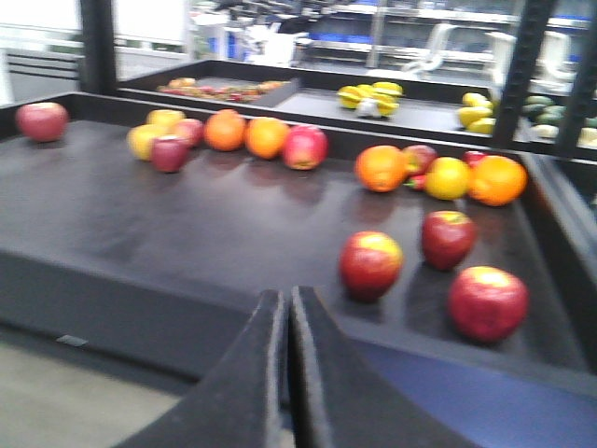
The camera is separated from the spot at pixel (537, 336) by 21 inches.
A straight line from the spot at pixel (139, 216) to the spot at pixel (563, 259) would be 25 inches long.
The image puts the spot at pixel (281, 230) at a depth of 30 inches.
